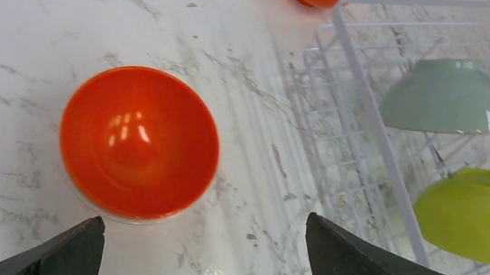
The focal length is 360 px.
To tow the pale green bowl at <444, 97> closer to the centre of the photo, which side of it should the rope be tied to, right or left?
Left

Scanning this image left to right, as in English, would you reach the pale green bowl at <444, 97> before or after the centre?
After

